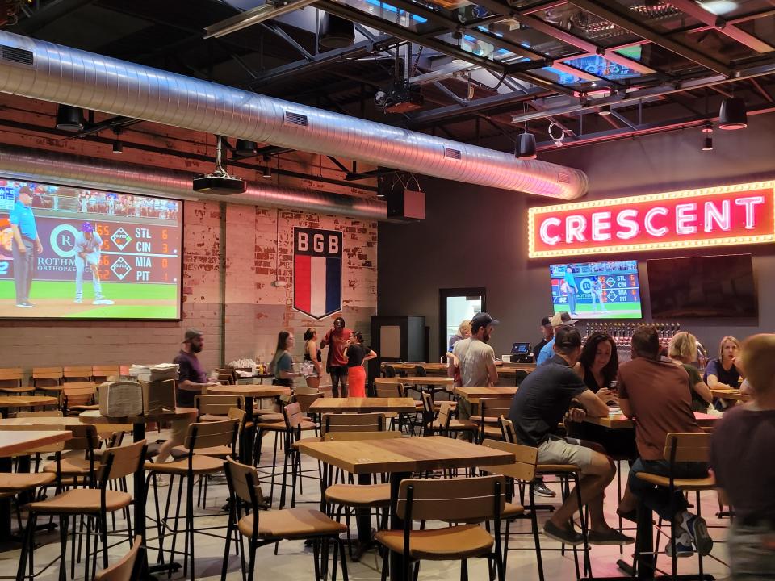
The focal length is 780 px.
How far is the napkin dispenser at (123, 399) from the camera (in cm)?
493.0
